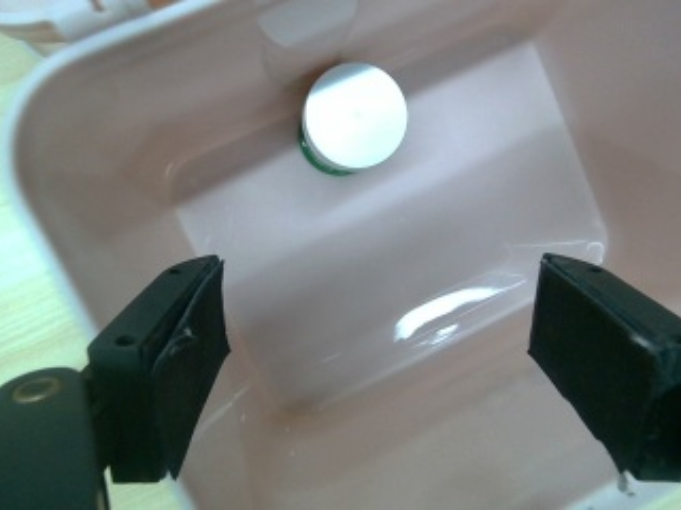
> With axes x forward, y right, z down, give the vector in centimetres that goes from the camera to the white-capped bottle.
17.7, 0.8, -5.3
